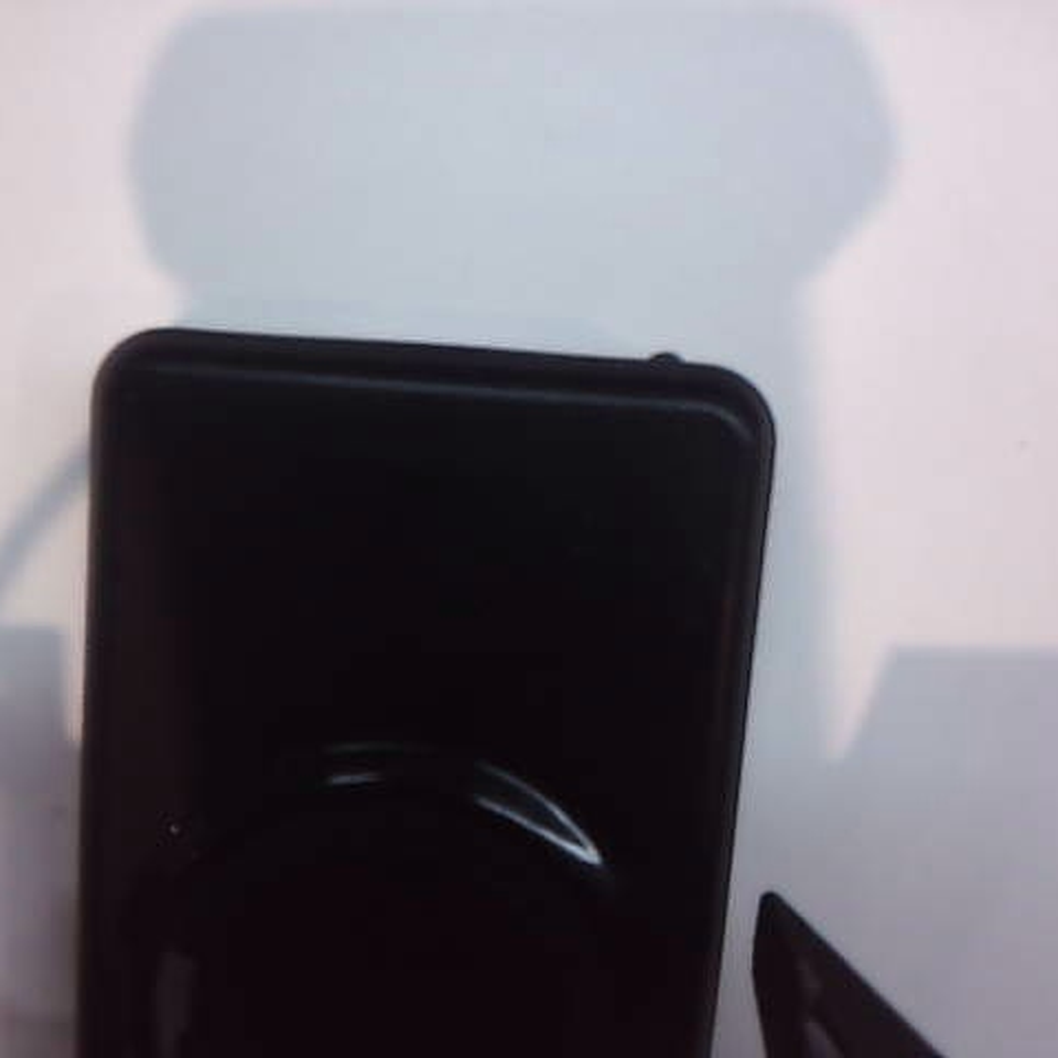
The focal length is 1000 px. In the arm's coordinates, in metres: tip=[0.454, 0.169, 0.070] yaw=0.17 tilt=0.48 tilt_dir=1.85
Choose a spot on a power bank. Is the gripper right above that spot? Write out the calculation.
Power bank: pixel (428, 706)
Spot straight below the gripper: (357, 915)
Error right in the image ≈ 0.006 m
Error up in the image ≈ 0.019 m
Image right, in the arm's axes = (cos(yaw), sin(yaw)) = (cos(0.17), sin(0.17)) = (0.986, 0.169)
Image up, in the arm's axes = (-sin(yaw), cos(yaw)) = (-0.169, 0.986)
Move = error right × image right + error up × image up = 0.006 × (0.986, 0.169) + 0.019 × (-0.169, 0.986) = (0.003, 0.020) m
Target = tip + move = (0.454, 0.169) + (0.003, 0.020) = (0.457, 0.189) m
Length of the move = √(0.003² + 0.020²) = 0.02022 m
Lined up (within 0.02 m)? 0.02022 ≥ 0.02, so no
